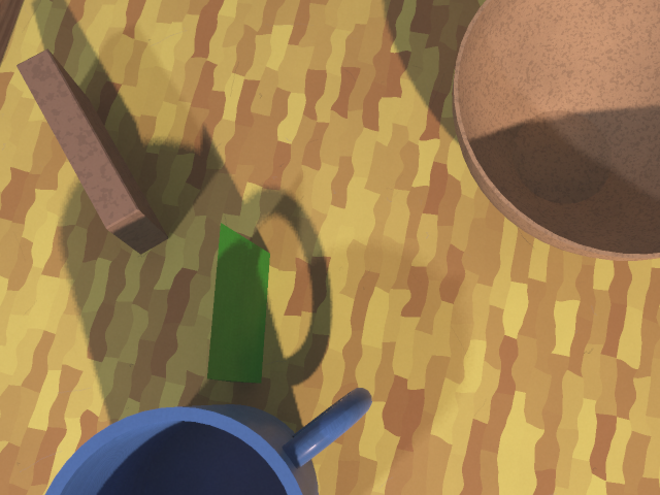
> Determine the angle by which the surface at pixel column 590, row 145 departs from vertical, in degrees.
approximately 90 deg
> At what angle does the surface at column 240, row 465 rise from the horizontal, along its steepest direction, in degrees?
approximately 0 deg
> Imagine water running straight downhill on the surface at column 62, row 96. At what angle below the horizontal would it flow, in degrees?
approximately 0 deg
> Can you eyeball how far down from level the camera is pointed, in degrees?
approximately 77 deg
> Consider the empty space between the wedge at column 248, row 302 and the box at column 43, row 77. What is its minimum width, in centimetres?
approximately 3.9 centimeters
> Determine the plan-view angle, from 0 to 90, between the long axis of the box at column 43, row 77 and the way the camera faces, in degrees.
approximately 31 deg
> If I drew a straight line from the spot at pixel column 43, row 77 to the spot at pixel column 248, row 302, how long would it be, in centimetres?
approximately 14.7 centimeters
